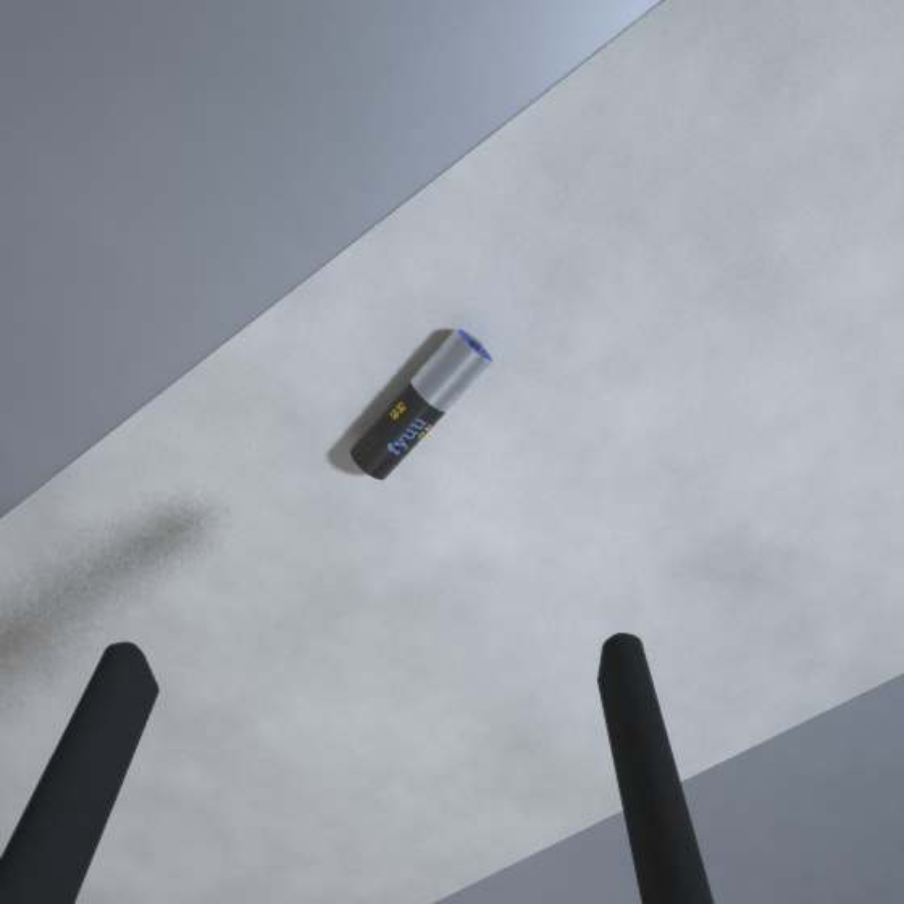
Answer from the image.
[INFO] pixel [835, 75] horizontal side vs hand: Right
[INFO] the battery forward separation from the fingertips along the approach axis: 10.4 centimeters
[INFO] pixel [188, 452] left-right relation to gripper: Left
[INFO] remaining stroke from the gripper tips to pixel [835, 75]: 13.7 centimeters
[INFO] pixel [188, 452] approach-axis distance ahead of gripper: 11.3 centimeters
